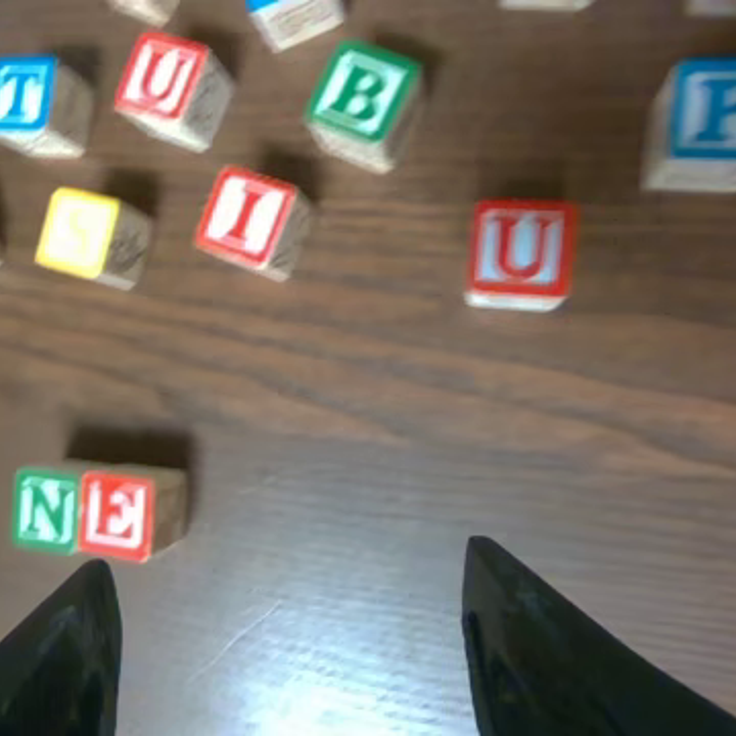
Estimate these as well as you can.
Turning the camera which way, left or right, would fail to move the block at (724, 103) toward the centre of the frame? left
If a line-scan sensor read this frame column by column starting from the left edge, which would it capture first, the block at (724, 103) or the yellow cube at (95, 246)? the yellow cube
Suppose the yellow cube at (95, 246) stays put and the red-edged cube at (526, 232) is blown toward it. Would the red-edged cube at (526, 232) drift to the right in the photo? no
For someone looking through this camera's viewfinder, is the red-edged cube at (526, 232) on their left or right? right
